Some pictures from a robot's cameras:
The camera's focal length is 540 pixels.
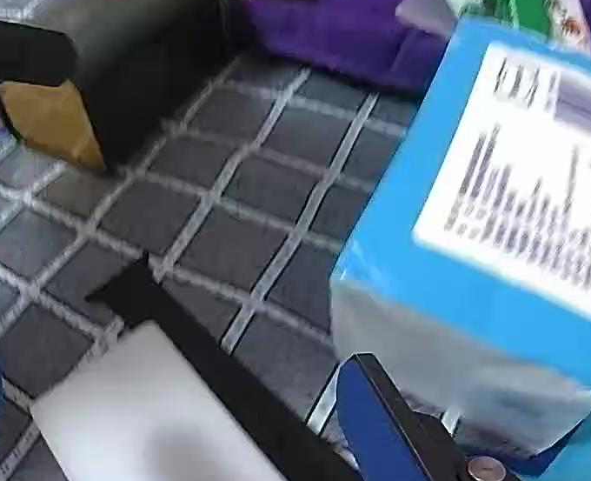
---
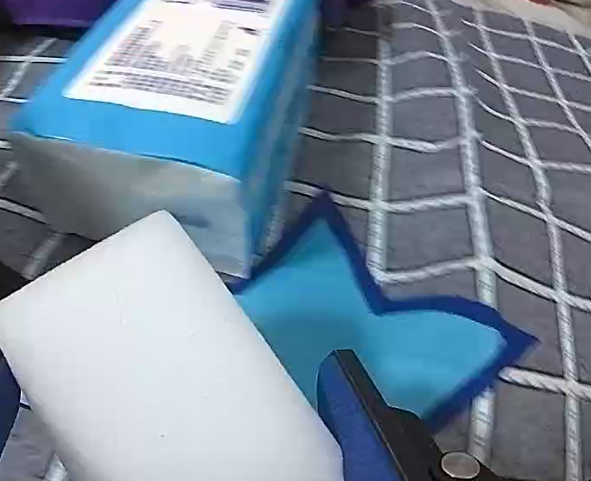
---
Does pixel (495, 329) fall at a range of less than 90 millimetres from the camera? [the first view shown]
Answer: No
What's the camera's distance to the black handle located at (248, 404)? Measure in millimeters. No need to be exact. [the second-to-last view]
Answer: 178
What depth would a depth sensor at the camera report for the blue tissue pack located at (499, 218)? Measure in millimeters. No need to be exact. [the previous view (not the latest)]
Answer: 155
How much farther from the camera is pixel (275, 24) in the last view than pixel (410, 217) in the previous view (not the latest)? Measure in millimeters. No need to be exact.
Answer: 54
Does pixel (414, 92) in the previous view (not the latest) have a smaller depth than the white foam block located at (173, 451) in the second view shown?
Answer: No
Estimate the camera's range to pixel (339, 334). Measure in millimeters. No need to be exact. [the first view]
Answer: 173
